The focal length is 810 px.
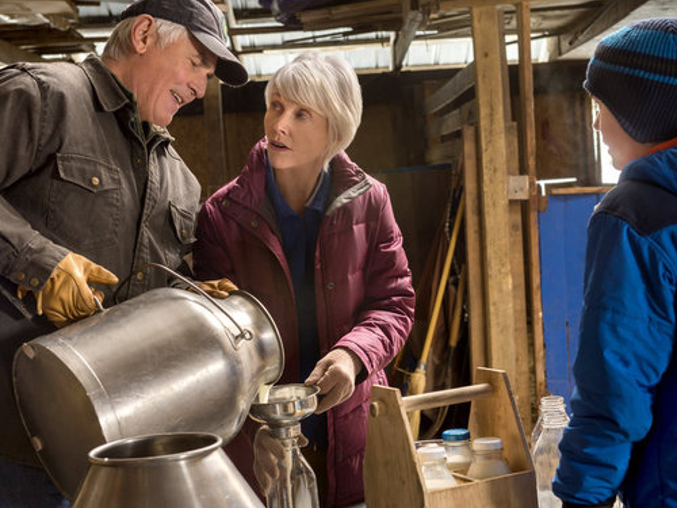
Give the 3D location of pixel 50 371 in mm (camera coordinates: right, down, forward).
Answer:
(-471, 193, 1335)

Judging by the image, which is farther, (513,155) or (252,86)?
(252,86)

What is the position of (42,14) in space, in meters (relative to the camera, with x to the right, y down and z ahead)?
(-1.79, -1.45, 4.93)

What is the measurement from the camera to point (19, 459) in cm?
166

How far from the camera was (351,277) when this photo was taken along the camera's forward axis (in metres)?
2.28

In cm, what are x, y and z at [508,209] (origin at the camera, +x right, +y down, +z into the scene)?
(96, -25, 461)

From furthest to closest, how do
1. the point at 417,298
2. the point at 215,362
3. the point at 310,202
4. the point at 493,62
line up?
the point at 417,298 > the point at 493,62 > the point at 310,202 > the point at 215,362

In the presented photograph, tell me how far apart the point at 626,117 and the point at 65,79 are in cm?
118

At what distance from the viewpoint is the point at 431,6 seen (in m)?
4.43

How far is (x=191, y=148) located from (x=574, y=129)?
3.43 m

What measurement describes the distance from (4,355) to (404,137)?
226 inches

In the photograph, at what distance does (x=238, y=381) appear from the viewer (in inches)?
58.8

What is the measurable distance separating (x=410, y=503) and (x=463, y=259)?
3896 millimetres

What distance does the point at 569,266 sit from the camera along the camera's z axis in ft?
15.7

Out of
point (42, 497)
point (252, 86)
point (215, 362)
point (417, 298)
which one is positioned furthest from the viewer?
point (252, 86)

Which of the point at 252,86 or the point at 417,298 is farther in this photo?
the point at 252,86

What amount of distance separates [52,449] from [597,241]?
1.07 meters

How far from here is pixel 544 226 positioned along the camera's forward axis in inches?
186

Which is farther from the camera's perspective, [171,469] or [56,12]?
[56,12]

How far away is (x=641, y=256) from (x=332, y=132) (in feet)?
3.62

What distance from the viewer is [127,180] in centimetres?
186

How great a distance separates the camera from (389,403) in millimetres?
1656

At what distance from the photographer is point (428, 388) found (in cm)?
538
